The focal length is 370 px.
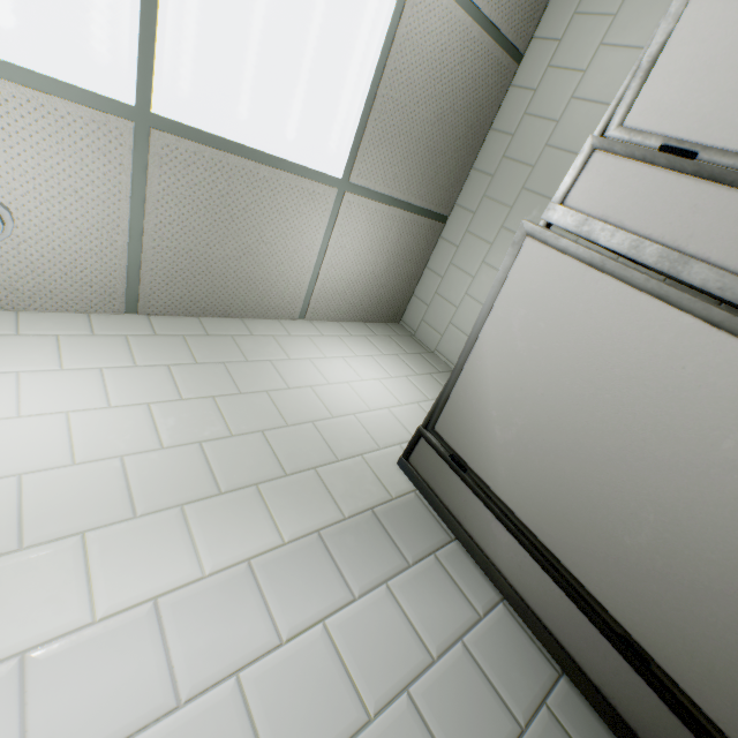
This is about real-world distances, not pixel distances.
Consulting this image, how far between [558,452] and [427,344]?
1997 mm

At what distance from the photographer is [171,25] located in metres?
1.36

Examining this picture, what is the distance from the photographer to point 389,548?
1.33 metres

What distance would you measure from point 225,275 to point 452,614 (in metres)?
1.91

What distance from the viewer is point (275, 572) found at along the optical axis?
1.12 metres

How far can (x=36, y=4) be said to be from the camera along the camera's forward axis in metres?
1.16

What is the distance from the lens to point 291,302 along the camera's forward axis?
2.42 meters

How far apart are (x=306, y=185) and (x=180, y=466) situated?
155 centimetres

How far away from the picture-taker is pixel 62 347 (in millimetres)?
1542

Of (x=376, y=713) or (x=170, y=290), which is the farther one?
(x=170, y=290)

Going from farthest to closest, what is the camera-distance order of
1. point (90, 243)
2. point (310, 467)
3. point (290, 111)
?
point (290, 111), point (90, 243), point (310, 467)

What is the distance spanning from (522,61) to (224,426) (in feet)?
9.11

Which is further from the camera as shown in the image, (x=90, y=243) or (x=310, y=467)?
(x=90, y=243)

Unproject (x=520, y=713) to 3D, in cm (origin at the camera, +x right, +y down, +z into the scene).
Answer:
(43, 98, 105)

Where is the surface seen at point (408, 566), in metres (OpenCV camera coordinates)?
(0.14, 0.70, 1.30)

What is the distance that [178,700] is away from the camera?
0.82m

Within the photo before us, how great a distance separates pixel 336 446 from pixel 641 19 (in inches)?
103

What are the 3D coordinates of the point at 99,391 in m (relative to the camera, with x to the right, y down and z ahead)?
(-1.04, 0.09, 1.43)

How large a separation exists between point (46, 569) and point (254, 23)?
2.00 m

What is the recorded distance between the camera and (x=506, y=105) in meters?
2.40

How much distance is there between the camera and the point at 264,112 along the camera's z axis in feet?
5.55

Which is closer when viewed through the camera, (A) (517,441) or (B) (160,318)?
(A) (517,441)

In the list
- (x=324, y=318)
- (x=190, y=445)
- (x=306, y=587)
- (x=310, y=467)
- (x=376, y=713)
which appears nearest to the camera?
(x=376, y=713)
